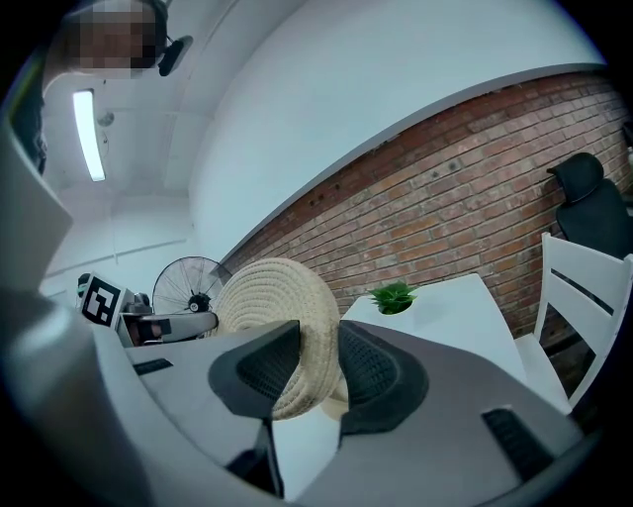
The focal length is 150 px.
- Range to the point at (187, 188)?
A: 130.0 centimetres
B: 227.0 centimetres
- B
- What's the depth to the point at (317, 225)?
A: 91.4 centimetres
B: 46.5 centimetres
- A
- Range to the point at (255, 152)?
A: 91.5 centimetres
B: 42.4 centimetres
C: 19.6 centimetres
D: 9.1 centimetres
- A
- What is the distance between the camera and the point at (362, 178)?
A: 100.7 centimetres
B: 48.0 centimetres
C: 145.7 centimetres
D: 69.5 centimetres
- D
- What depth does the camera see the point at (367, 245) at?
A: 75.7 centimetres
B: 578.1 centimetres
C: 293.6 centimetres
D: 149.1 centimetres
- A
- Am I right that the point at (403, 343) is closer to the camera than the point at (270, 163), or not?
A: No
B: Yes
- B
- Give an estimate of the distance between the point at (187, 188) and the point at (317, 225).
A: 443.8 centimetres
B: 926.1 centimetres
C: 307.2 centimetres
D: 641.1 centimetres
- C
